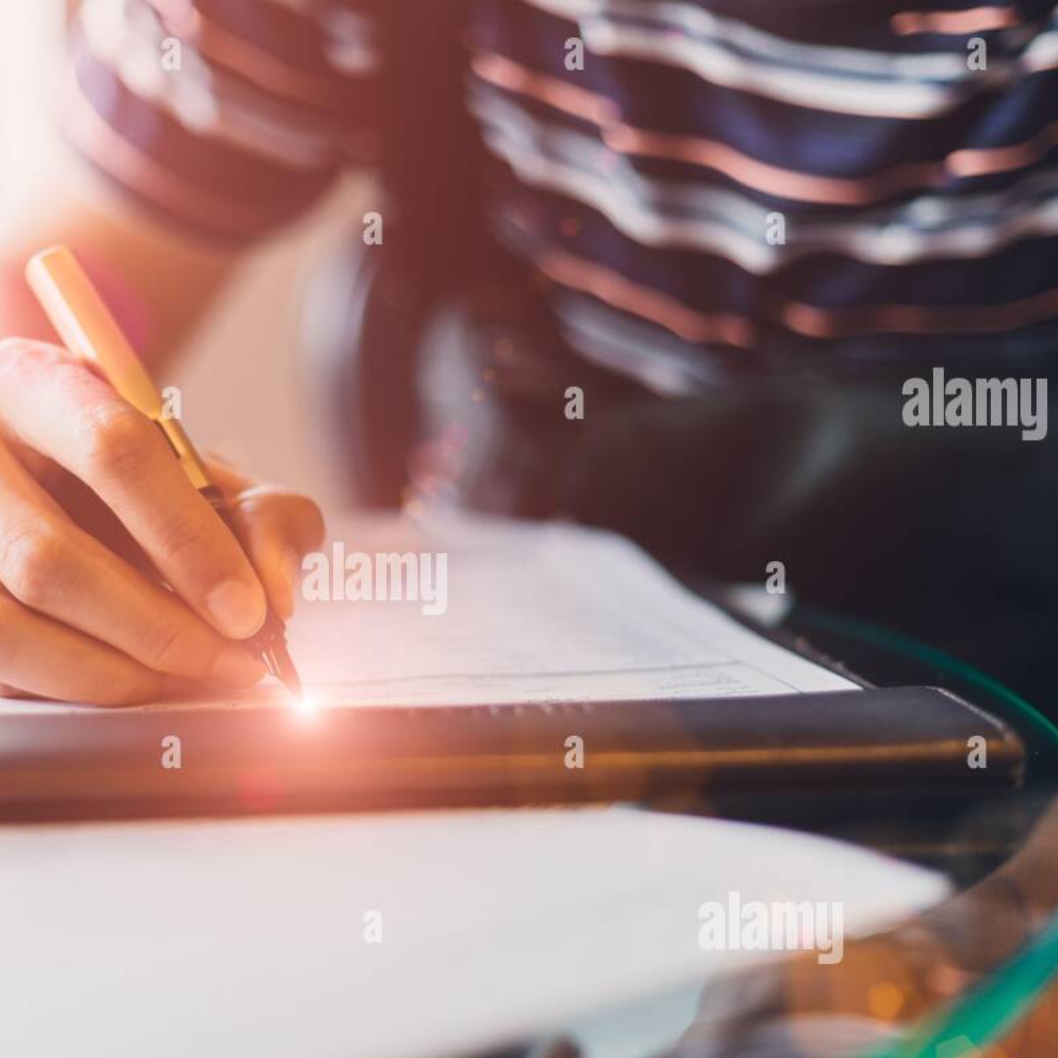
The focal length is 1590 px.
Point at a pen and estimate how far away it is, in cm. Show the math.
Pixel: (142, 395)
Edge pixels: (44, 251), (300, 696)
Size in the image = √((300 − 44)² + (696 − 251)²) = 513 px
Physical size ≈ 11.6 cm
Distance = focal length × physical size / size in the image = 1590 × 11.6 / 513 = 36.0 cm
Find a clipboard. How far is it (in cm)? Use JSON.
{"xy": [434, 756], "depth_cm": 29.8}
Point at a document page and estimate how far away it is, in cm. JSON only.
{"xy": [479, 627], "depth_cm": 38.2}
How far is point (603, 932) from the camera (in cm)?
27.1
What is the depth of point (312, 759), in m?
0.300
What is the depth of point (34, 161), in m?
0.502
